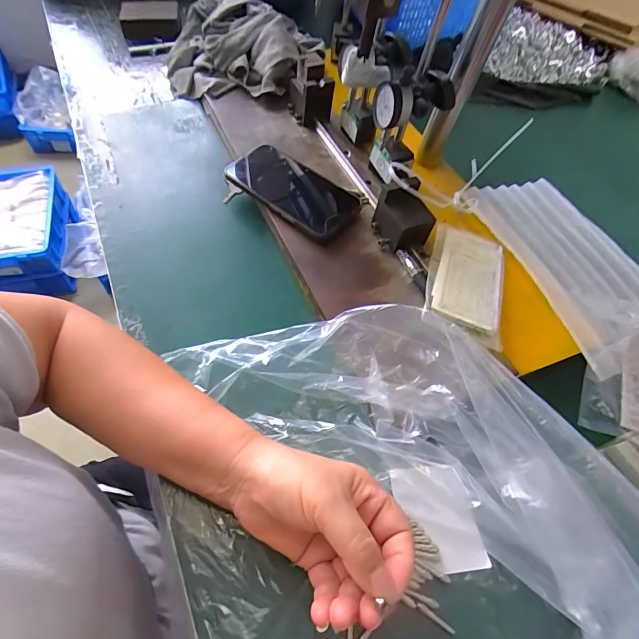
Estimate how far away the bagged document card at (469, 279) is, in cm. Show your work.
Opposite edges: (441, 223), (500, 351)
Actual size ≈ 14.1 cm
Apparent size = √((500 - 441)² + (351 - 223)²) = 141 px
Focal length ≈ 380 px
Distance from the camera = focal length × actual size / apparent size = 380 × 14.1 / 141 = 38.0 cm
